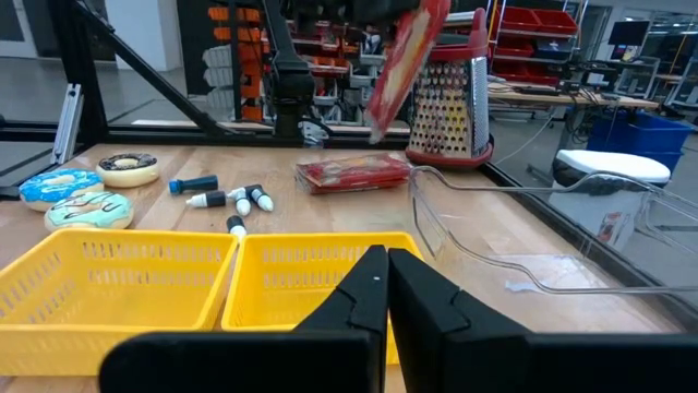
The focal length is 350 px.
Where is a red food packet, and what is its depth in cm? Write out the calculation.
Position in the image: (420, 23)
Edges: (387, 59), (417, 75)
Size in pixels = √((417 - 387)² + (75 - 59)²) = 34 px
Physical size ≈ 4.1 cm
Distance = focal length · physical size / size in pixels = 350 · 4.1 / 34 = 42.2 cm
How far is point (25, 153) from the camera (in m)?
0.603
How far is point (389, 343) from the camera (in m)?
0.240
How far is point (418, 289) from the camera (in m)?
0.075
